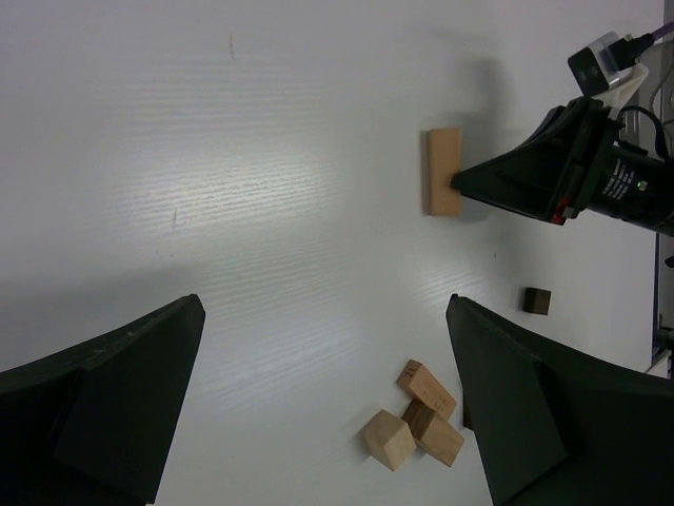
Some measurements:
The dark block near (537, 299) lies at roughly 47.0 centimetres from the camera.
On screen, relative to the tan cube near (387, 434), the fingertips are higher.
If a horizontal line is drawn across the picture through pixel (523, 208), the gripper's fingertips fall below it.
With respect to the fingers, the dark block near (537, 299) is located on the right.
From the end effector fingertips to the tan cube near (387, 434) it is 22.7 centimetres.
